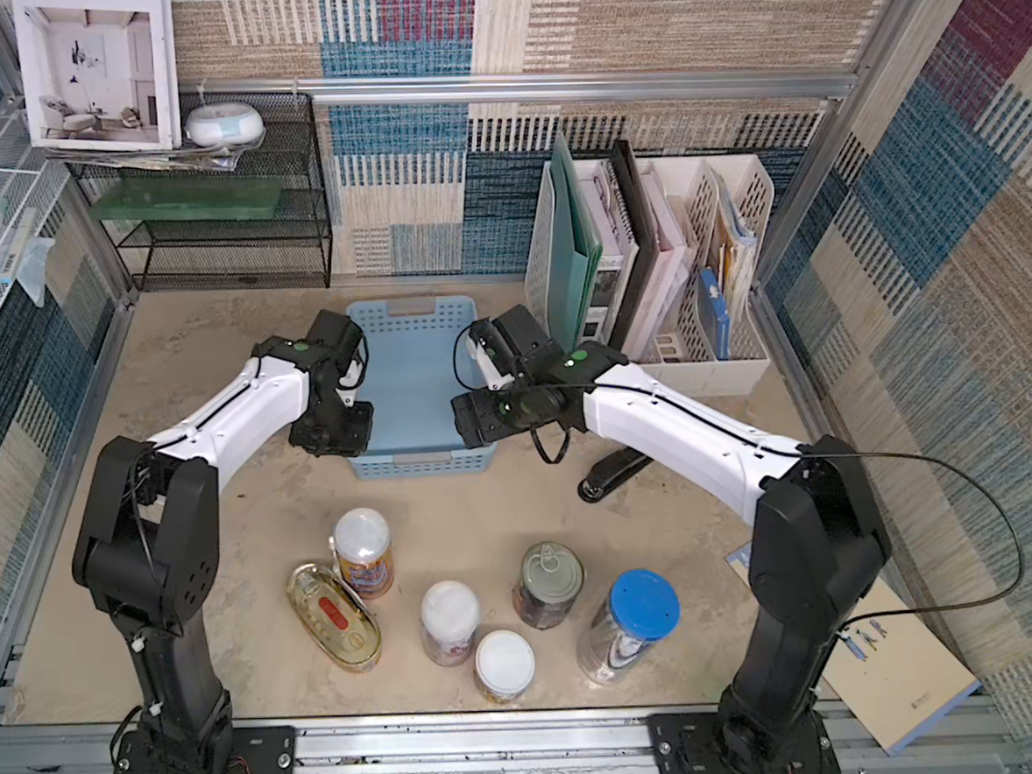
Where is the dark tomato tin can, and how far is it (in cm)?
(552, 577), 78.4 cm
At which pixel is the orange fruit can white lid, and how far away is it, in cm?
(505, 659), 75.9 cm
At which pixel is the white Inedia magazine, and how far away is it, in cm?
(99, 48), 79.4 cm
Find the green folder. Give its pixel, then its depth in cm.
(575, 252), 83.1 cm
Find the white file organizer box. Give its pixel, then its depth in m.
(667, 253), 0.839 m
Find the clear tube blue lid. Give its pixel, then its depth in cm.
(641, 607), 66.2 cm
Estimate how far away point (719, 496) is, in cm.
53.2
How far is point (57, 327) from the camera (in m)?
1.06
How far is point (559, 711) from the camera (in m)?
0.80
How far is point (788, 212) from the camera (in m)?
1.13
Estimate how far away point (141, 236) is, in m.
1.18
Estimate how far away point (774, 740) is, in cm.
63.4
